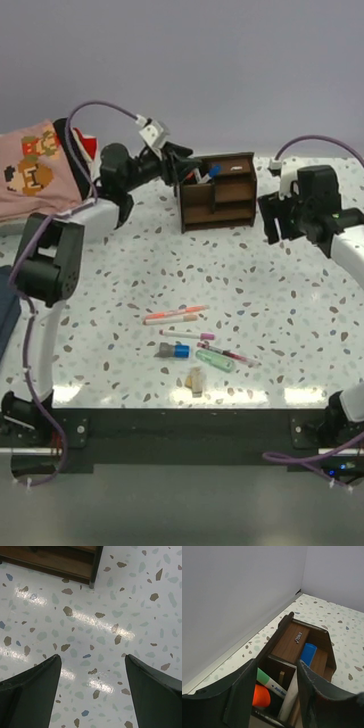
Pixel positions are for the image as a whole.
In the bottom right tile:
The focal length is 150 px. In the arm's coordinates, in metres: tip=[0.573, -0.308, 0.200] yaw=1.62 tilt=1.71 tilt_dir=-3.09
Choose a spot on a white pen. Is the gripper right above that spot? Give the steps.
White pen: at (290, 698)
Where the gripper would land: (276, 699)
Gap right in the picture ≈ 0.017 m
Gap up in the picture ≈ -0.006 m
Picture right, in the arm's axes = (cos(yaw), sin(yaw)) = (cos(1.62), sin(1.62)) = (-0.049, 0.999)
Picture up, in the arm's axes = (-sin(yaw), cos(yaw)) = (-0.999, -0.049)
Move = gap right × picture right + gap up × picture up = 0.017 × (-0.049, 0.999) + (-0.006) × (-0.999, -0.049) = (0.005, 0.017) m
New position = tip + move = (0.573, -0.308) + (0.005, 0.017) = (0.578, -0.291) m
Length of the move = √(0.005² + 0.017²) = 0.018 m
Lined up (within 0.02 m)? 0.018 < 0.02, so yes
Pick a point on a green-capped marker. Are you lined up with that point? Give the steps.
Green-capped marker: at (271, 683)
Where the gripper would land: (276, 699)
Gap right in the picture ≈ -0.007 m
Gap up in the picture ≈ 0.010 m
Picture right, in the arm's axes = (cos(yaw), sin(yaw)) = (cos(1.62), sin(1.62)) = (-0.049, 0.999)
Picture up, in the arm's axes = (-sin(yaw), cos(yaw)) = (-0.999, -0.049)
Move = gap right × picture right + gap up × picture up = -0.007 × (-0.049, 0.999) + 0.010 × (-0.999, -0.049) = (-0.010, -0.007) m
New position = tip + move = (0.573, -0.308) + (-0.010, -0.007) = (0.563, -0.315) m
Length of the move = √((-0.010)² + (-0.007)²) = 0.012 m
Lined up (within 0.02 m)? 0.012 < 0.02, so yes
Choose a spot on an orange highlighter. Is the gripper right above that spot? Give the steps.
Orange highlighter: at (261, 696)
Where the gripper would land: (276, 699)
Gap right in the picture ≈ -0.018 m
Gap up in the picture ≈ -0.010 m (measured parallel to the ground, though from here the point appears above the landing spot)
Picture right, in the arm's axes = (cos(yaw), sin(yaw)) = (cos(1.62), sin(1.62)) = (-0.049, 0.999)
Picture up, in the arm's axes = (-sin(yaw), cos(yaw)) = (-0.999, -0.049)
Move = gap right × picture right + gap up × picture up = -0.018 × (-0.049, 0.999) + (-0.010) × (-0.999, -0.049) = (0.011, -0.017) m
New position = tip + move = (0.573, -0.308) + (0.011, -0.017) = (0.584, -0.325) m
Length of the move = √(0.011² + (-0.017)²) = 0.02025 m
Lined up (within 0.02 m)? 0.02025 ≥ 0.02, so no
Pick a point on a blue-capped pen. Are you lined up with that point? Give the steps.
Blue-capped pen: at (308, 654)
Where the gripper would land: (276, 699)
Gap right in the picture ≈ 0.037 m
Gap up in the picture ≈ 0.029 m
Picture right, in the arm's axes = (cos(yaw), sin(yaw)) = (cos(1.62), sin(1.62)) = (-0.049, 0.999)
Picture up, in the arm's axes = (-sin(yaw), cos(yaw)) = (-0.999, -0.049)
Move = gap right × picture right + gap up × picture up = 0.037 × (-0.049, 0.999) + 0.029 × (-0.999, -0.049) = (-0.031, 0.036) m
New position = tip + move = (0.573, -0.308) + (-0.031, 0.036) = (0.542, -0.272) m
Length of the move = √((-0.031)² + 0.036²) = 0.048 m
Lined up (within 0.02 m)? 0.048 ≥ 0.02, so no
